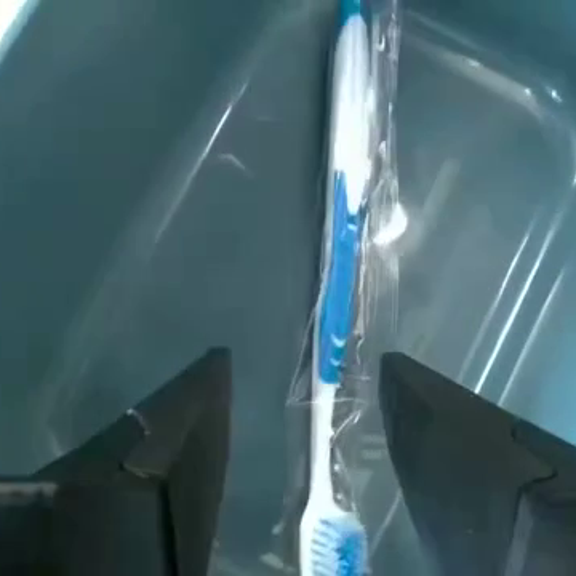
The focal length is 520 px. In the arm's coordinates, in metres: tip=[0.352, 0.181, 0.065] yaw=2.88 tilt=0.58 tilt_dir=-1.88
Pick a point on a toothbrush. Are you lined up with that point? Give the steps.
Toothbrush: at (333, 543)
Spot straight below the gripper: (290, 392)
Offset right in the picture ≈ 0.010 m
Offset up in the picture ≈ -0.042 m
Picture right, in the arm's axes = (cos(yaw), sin(yaw)) = (cos(2.88), sin(2.88)) = (-0.966, 0.259)
Picture up, in the arm's axes = (-sin(yaw), cos(yaw)) = (-0.259, -0.966)
Move = offset right · picture right + offset up · picture up = 0.010 · (-0.966, 0.259) + (-0.042) · (-0.259, -0.966) = (0.001, 0.043) m
Target = tip + move = (0.352, 0.181) + (0.001, 0.043) = (0.353, 0.224) m
Length of the move = √(0.001² + 0.043²) = 0.043 m
Lined up (within 0.02 m)? 0.043 ≥ 0.02, so no
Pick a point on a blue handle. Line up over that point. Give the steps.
Blue handle: at (344, 242)
Spot straight below the gripper: (290, 392)
Offset right in the picture ≈ 0.014 m
Offset up in the picture ≈ 0.041 m
Picture right, in the arm's axes = (cos(yaw), sin(yaw)) = (cos(2.88), sin(2.88)) = (-0.966, 0.259)
Picture up, in the arm's axes = (-sin(yaw), cos(yaw)) = (-0.259, -0.966)
Move = offset right · picture right + offset up · picture up = 0.014 · (-0.966, 0.259) + 0.041 · (-0.259, -0.966) = (-0.024, -0.036) m
Target = tip + move = (0.352, 0.181) + (-0.024, -0.036) = (0.328, 0.145) m
Length of the move = √((-0.024)² + (-0.036)²) = 0.043 m
Lined up before moving (within 0.02 m)? 0.043 ≥ 0.02, so no
